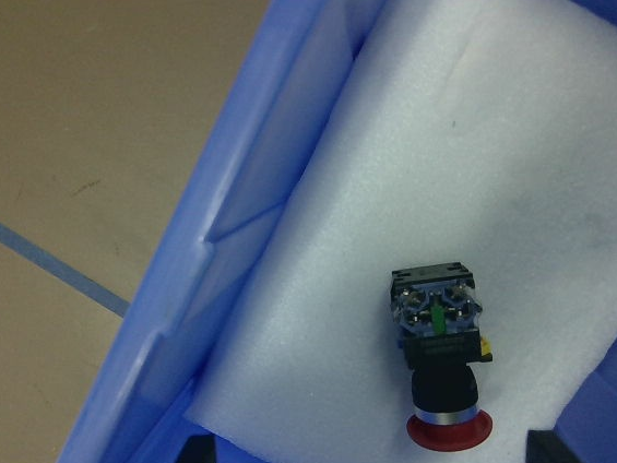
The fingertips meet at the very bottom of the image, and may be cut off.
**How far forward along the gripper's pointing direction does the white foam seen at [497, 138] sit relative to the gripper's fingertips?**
about 3.1 inches

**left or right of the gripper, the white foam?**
right

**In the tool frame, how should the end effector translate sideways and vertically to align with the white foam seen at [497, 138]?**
right 2.5 inches, up 4.1 inches

